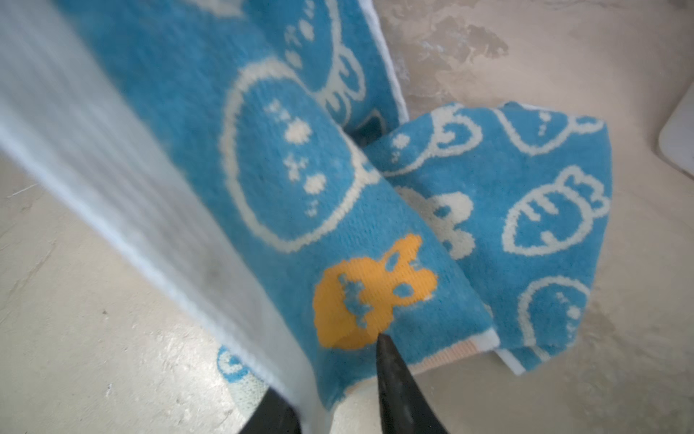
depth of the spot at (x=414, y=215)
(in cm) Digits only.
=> 10
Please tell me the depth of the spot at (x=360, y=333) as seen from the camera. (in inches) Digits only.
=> 4
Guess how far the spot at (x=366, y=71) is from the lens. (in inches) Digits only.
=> 5
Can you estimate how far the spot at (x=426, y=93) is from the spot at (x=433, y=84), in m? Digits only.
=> 0.01
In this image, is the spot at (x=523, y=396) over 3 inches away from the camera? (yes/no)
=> yes
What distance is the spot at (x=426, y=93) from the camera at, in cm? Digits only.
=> 19
